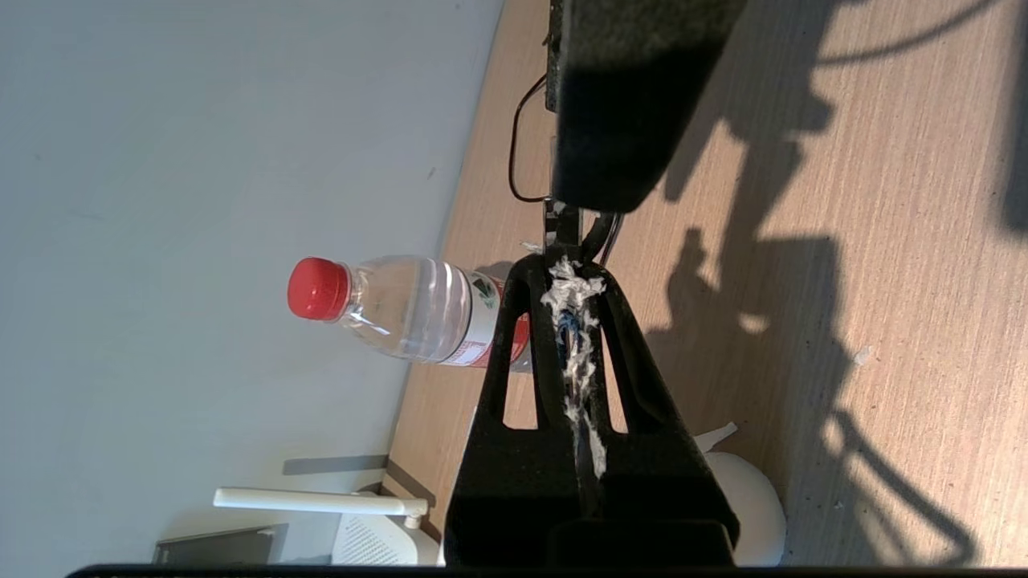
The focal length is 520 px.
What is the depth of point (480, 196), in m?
0.510
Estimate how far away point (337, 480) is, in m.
0.499
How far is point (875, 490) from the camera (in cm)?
26.4
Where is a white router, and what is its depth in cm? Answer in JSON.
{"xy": [369, 539], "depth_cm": 47.5}
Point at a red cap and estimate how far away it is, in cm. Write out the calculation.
Pixel: (318, 289)
Endpoints: (288, 284), (349, 293)
Span in pixels = √((349 - 288)² + (293 - 284)²) = 62 px
Physical span ≈ 3.2 cm
Distance from the camera = focal length · physical span / span in pixels = 520 · 3.2 / 62 = 26.8 cm
